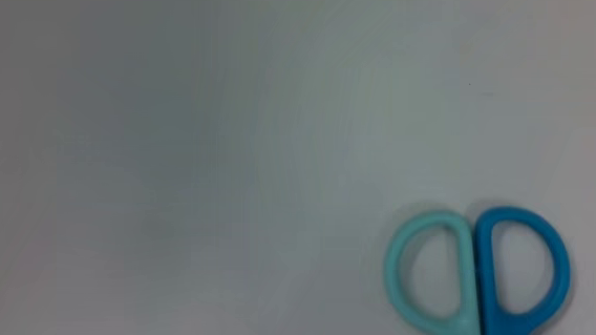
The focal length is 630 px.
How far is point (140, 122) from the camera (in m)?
0.20
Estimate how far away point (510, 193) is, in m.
0.19
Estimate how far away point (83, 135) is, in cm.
19.5
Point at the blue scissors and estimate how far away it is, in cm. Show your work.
Location: (506, 331)
Opposite edges: (386, 288), (568, 288)
Span in pixels = 568 - 386 = 182 px
Physical span ≈ 5.1 cm
Distance from the camera = focal length * physical span / span in pixels = 630 * 5.1 / 182 = 17.7 cm
